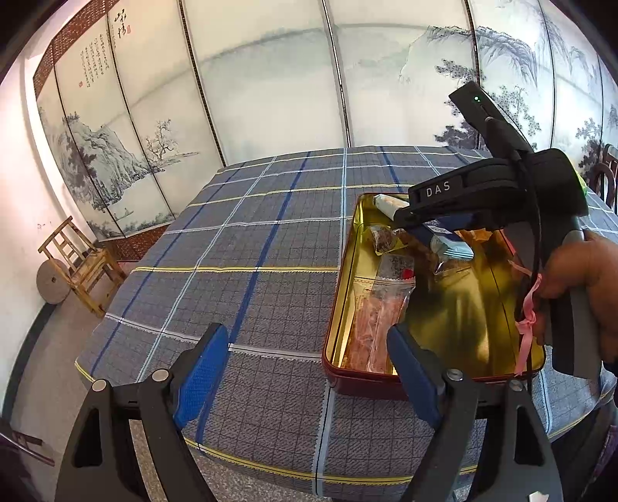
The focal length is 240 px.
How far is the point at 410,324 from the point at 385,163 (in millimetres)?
423

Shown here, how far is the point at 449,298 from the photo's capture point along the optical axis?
0.21 metres

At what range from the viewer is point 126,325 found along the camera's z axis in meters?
0.26

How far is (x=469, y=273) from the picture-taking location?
0.23 meters

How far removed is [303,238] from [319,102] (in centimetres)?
60.8

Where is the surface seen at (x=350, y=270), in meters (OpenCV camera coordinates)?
(0.039, 0.007, 0.215)

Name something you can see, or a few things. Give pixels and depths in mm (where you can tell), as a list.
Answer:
- dark wrapped sweet [382, 239]: 265 mm
- wooden chair [81, 267]
- round stone disc [52, 282]
- cracker pack [452, 247]: 184 mm

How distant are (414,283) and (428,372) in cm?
14.2

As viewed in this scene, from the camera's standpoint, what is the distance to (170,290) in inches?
11.74

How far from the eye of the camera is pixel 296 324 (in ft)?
0.75

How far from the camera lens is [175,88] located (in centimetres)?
64.8

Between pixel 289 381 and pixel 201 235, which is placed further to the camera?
pixel 201 235

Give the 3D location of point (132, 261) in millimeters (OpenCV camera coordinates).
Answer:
(-1346, -12, 1465)

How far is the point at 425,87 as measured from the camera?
21.89 inches

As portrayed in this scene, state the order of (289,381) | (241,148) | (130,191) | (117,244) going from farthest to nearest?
1. (117,244)
2. (130,191)
3. (241,148)
4. (289,381)

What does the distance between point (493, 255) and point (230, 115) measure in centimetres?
89.4

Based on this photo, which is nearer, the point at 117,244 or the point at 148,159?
the point at 148,159

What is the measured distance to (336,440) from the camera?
5.54 inches
